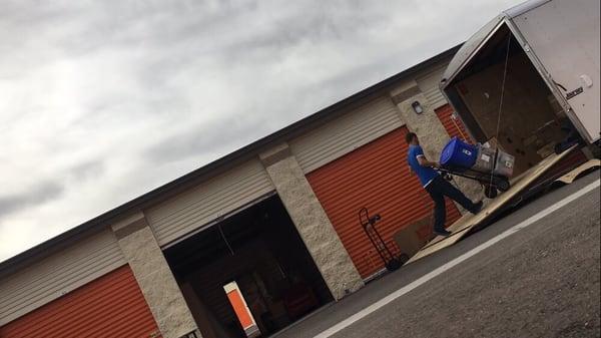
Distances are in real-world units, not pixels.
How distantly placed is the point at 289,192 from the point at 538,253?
9.64 metres

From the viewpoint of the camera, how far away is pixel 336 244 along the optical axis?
13.7 metres

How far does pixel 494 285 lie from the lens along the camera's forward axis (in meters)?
4.29

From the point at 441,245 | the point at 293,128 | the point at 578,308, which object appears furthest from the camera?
the point at 293,128

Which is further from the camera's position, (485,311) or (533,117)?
(533,117)

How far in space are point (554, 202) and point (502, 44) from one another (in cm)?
466

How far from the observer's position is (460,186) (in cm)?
1455

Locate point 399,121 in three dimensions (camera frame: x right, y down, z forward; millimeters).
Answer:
(2931, -1399, 15148)

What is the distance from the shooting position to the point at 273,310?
20969mm

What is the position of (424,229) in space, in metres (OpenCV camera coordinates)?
(3.08, 1.50, 12.69)

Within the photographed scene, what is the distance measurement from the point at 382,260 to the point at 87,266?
763 centimetres

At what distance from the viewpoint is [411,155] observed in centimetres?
1028

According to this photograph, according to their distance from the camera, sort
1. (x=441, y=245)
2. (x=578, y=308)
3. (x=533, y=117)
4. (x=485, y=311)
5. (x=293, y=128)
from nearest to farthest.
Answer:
(x=578, y=308) < (x=485, y=311) < (x=441, y=245) < (x=533, y=117) < (x=293, y=128)

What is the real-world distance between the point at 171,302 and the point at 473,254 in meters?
8.67

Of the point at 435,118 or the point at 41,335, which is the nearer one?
the point at 41,335

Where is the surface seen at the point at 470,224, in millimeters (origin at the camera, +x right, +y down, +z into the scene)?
(3086, 1001, 9266)

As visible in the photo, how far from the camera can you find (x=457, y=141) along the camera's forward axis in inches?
393

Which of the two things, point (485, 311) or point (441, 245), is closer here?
point (485, 311)

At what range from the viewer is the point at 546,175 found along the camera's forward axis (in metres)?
9.12

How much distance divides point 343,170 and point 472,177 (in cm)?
464

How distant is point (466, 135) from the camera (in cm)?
1527

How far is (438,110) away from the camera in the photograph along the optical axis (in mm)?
15555

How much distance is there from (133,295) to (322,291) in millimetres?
8331
